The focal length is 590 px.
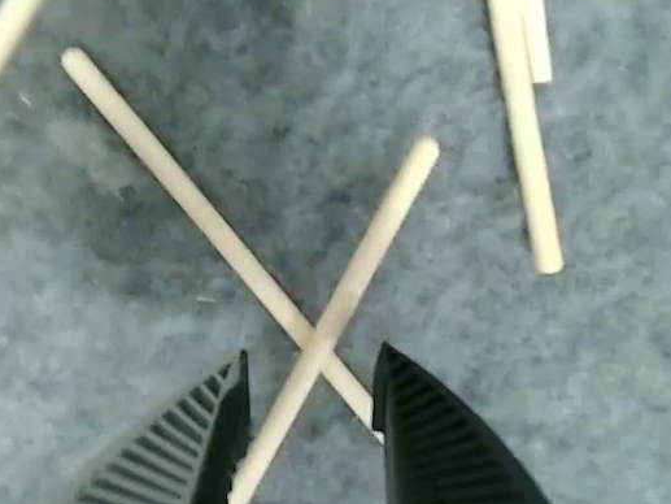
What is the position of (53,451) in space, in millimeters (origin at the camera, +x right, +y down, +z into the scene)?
(-79, 56, 159)

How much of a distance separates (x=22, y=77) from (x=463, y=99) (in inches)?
4.04

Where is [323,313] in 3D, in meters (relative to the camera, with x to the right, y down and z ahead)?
(-0.003, 0.016, 0.150)

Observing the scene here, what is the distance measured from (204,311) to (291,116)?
5.4 centimetres

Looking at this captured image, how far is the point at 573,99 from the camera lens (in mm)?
138

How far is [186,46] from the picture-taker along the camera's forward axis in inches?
5.29

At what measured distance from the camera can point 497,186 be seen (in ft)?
0.47

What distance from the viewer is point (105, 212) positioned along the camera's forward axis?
143 mm

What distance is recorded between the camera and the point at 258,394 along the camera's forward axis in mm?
155

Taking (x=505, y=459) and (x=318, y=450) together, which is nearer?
(x=505, y=459)

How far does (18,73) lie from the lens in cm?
13.5

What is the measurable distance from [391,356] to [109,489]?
0.203 ft

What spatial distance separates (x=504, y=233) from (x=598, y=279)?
0.085ft

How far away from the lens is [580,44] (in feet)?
0.44

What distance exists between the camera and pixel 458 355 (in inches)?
6.06

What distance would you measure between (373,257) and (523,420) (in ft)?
0.20

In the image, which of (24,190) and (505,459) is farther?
(24,190)

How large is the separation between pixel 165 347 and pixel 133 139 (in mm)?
54

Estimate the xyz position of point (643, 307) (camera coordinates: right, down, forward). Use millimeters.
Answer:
(75, 14, 151)

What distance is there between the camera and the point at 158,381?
6.08 inches
